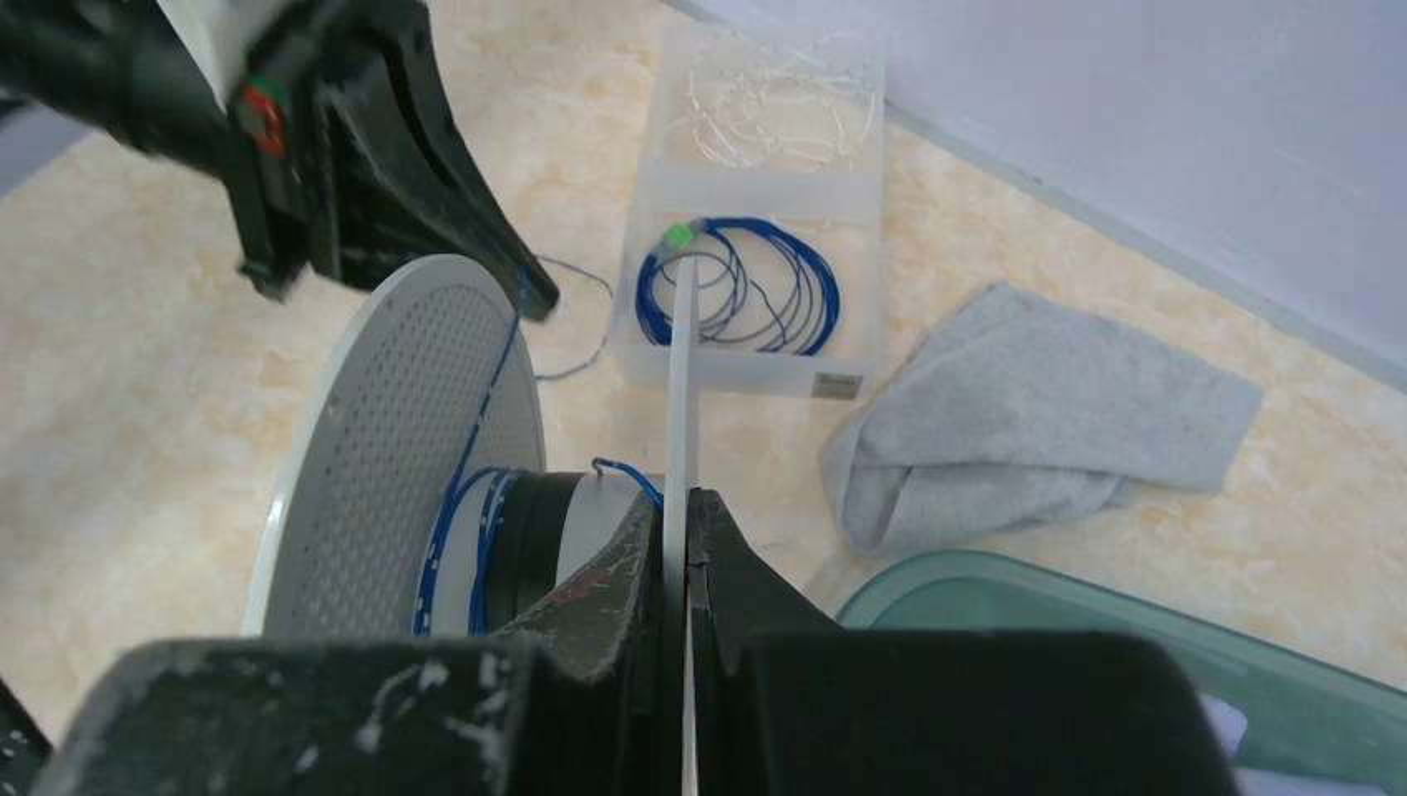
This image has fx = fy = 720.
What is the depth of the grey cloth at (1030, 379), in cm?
46.8
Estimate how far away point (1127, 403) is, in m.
0.46
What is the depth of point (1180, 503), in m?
0.45
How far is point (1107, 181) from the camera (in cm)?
54.1
